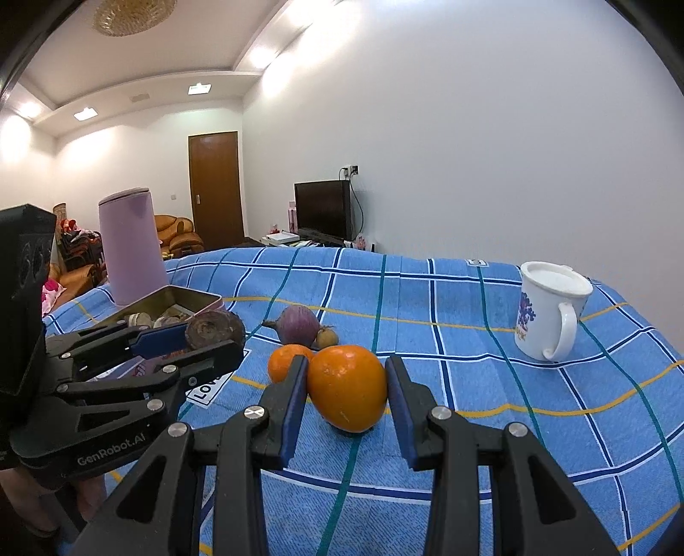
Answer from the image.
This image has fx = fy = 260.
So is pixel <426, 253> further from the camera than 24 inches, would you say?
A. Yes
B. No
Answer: A
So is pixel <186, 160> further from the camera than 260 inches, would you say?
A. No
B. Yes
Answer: A
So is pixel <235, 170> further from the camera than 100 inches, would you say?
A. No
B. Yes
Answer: B
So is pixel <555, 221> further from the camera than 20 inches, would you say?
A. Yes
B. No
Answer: A
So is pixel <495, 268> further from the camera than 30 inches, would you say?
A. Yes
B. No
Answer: B
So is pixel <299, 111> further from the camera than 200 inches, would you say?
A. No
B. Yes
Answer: A
